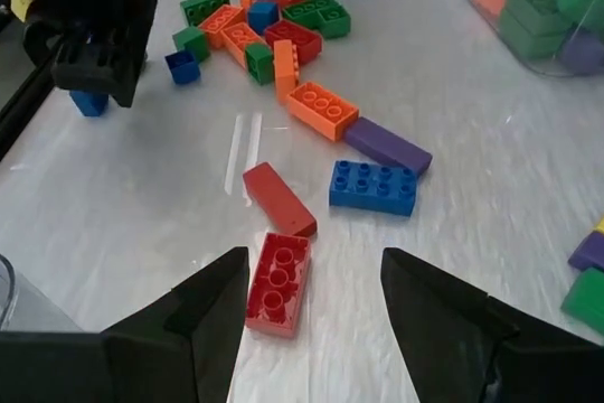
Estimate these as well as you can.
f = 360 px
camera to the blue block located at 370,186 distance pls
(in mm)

277

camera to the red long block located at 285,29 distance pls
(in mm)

420

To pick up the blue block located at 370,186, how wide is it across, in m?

0.036

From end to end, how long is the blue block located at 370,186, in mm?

62

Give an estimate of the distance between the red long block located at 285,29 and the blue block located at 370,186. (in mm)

245

